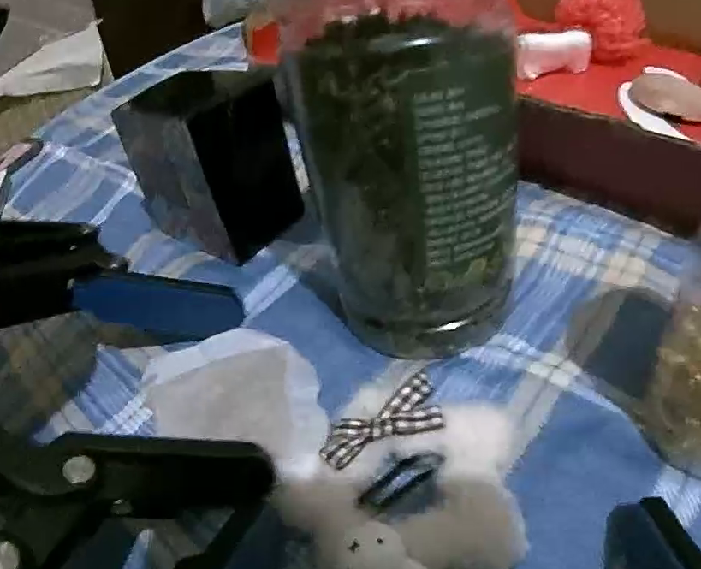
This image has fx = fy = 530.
Which of the point at 47,89 and the point at 395,219 is at the front, depth-wise?
=> point at 395,219
How far does the plush at pixel 424,524 lie from the point of view of this shot, in inches? Digits only.
=> 4
The point at 192,267 vs the point at 426,565: is the first one farther from the camera? True or false?
=> True
What's the as-the-crow-flies distance from the point at 192,267 to the plush at pixel 424,524, in inches? Digits only.
=> 6
More than 8 inches between the camera and the point at 452,140? True or false?
=> False
i need the depth for the point at 513,444
Give it in inches. Digits only.
=> 5
What distance separates the point at 408,384 from the camera, in inches? Digits only.
=> 6
What's the as-the-crow-flies distance from the point at 513,444 to the point at 452,140, in inches? Digits only.
=> 3
